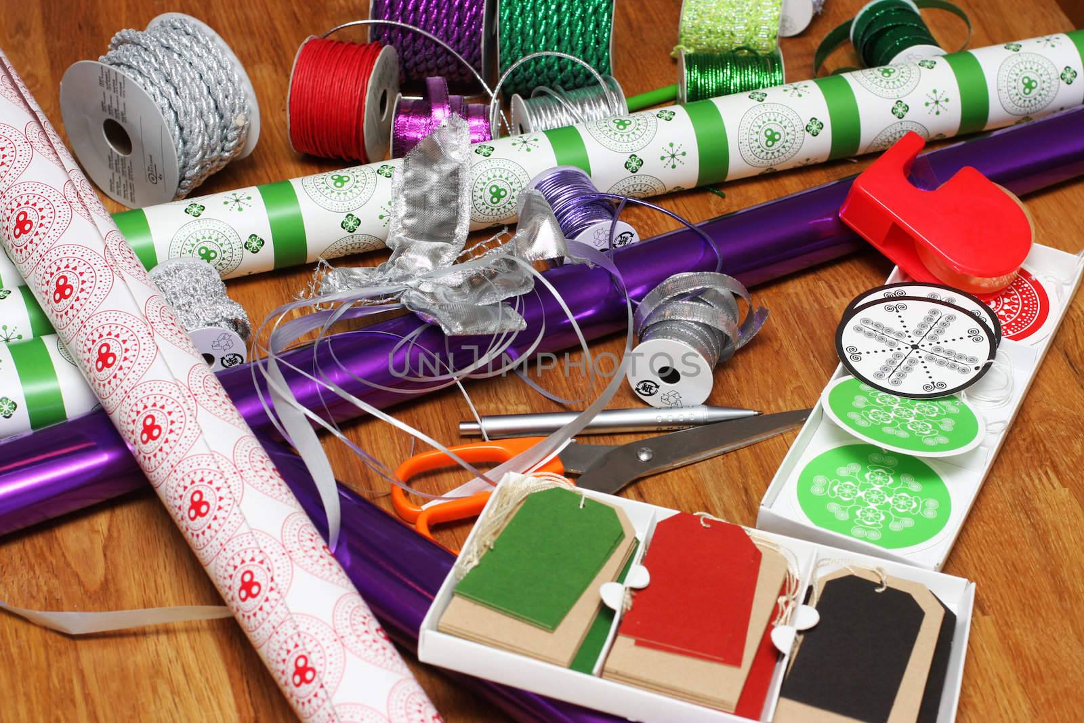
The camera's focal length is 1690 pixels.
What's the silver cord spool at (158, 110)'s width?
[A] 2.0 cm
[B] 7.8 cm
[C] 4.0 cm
[B]
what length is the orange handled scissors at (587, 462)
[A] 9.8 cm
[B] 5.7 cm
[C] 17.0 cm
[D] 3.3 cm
[C]
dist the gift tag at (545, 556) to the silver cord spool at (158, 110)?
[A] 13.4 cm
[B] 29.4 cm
[B]
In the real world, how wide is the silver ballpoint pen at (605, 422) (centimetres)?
0.9 cm
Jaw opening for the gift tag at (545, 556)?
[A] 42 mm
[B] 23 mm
[A]
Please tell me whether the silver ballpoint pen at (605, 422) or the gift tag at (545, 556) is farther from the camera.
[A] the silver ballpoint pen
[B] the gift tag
[A]
